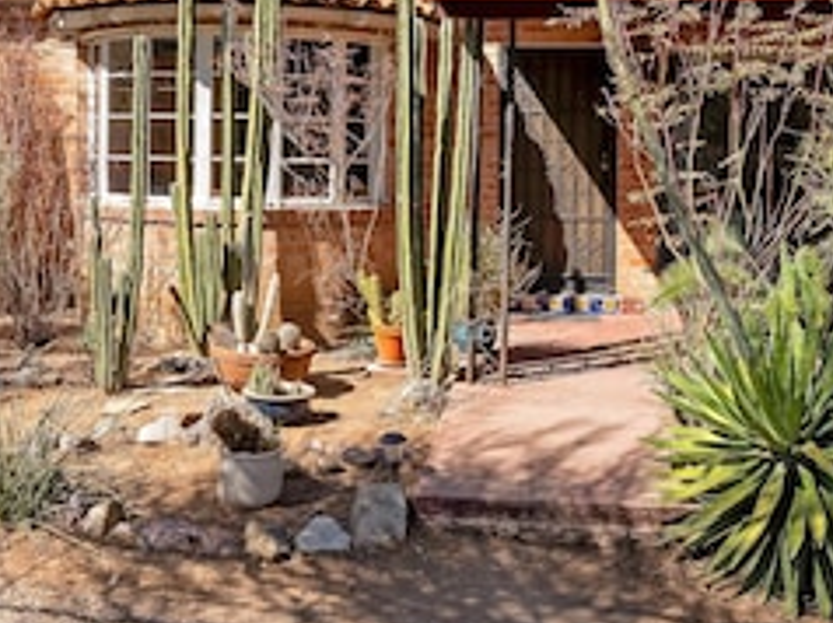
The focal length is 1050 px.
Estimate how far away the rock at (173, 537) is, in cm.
519.5
